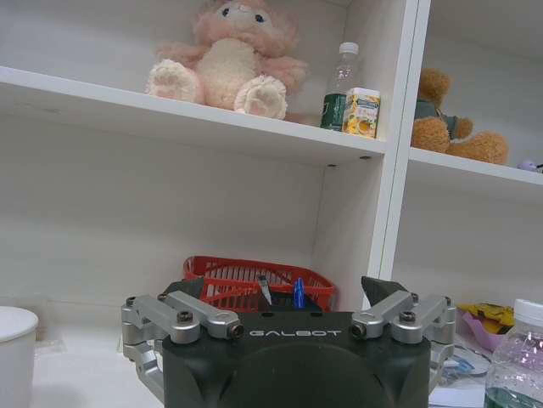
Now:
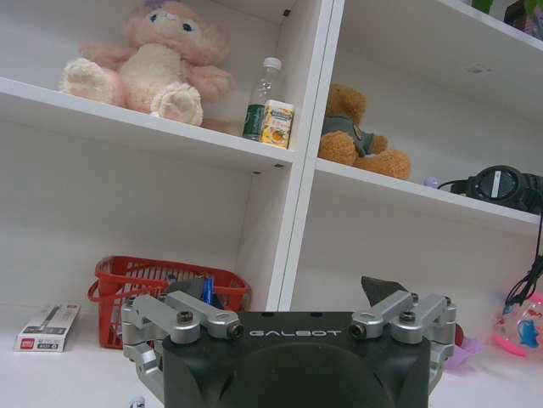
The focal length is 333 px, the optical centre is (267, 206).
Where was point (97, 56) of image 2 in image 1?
[172, 57]
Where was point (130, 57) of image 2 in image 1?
[204, 55]
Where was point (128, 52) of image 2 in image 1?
[202, 50]
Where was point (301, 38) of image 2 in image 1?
[382, 18]
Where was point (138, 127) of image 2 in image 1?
[226, 125]
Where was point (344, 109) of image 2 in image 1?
[425, 91]
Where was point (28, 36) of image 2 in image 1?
[104, 43]
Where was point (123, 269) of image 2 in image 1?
[203, 268]
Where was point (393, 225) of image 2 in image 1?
[475, 215]
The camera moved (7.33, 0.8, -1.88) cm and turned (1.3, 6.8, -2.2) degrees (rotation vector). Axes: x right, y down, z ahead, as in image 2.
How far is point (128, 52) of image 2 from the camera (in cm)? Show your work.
Match in image 1: (202, 50)
Lens distortion: small
With the camera's turn undone = (202, 50) rotated by (-1.3, -6.8, 2.2) degrees = (167, 51)
Parallax in x = 167 - 128 = 39 px
Pixels from centre = 167 - 267 = -100 px
Depth = (focal length * move right - pixels from centre * move ahead) / parallax = (333 * 7.33 - (-100) * (-1.88)) / 39 = (2440.89 - 188) / 39 = 2252.89 / 39 = 57.8 cm
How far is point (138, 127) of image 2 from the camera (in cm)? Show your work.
Match in image 1: (226, 125)
Lens distortion: small
With the camera's turn undone = (226, 125) rotated by (-1.3, -6.8, 2.2) degrees = (189, 129)
Parallax in x = 189 - 138 = 51 px
Pixels from centre = 189 - 267 = -78 px
Depth = (focal length * move right - pixels from centre * move ahead) / parallax = (333 * 7.33 - (-78) * (-1.88)) / 51 = (2440.89 - 146.64) / 51 = 2294.25 / 51 = 45.0 cm
